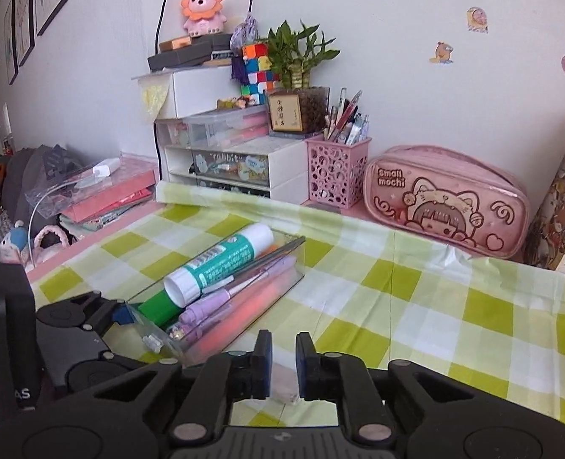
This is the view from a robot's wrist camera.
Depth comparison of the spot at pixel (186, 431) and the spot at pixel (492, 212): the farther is the spot at pixel (492, 212).
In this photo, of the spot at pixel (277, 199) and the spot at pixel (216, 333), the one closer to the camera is the spot at pixel (216, 333).
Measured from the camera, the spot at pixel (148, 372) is 3.0 in away.
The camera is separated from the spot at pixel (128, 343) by 9.9 in.
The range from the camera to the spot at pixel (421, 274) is 12.7 in.
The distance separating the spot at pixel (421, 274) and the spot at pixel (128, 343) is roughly 12.2 in.
